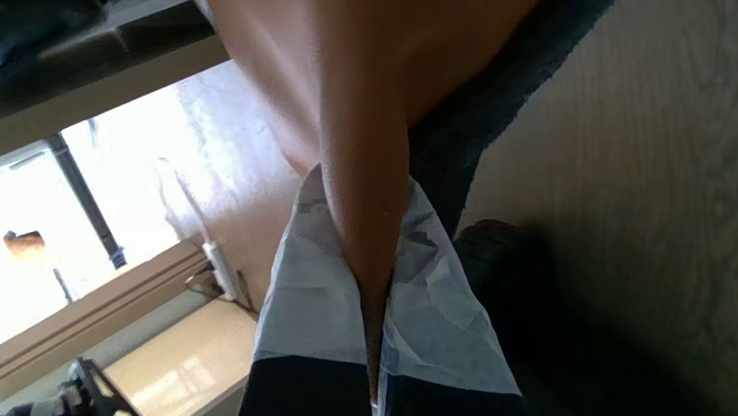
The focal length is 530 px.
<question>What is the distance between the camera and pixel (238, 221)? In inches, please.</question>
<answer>55.6</answer>
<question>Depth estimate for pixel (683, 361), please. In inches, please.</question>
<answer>21.3</answer>
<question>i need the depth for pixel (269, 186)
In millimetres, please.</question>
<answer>1163</answer>
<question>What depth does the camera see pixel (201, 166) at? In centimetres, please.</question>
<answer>148.7</answer>
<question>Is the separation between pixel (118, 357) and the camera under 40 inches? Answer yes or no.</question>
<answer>no</answer>
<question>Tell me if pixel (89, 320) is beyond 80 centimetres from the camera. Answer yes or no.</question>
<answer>yes</answer>
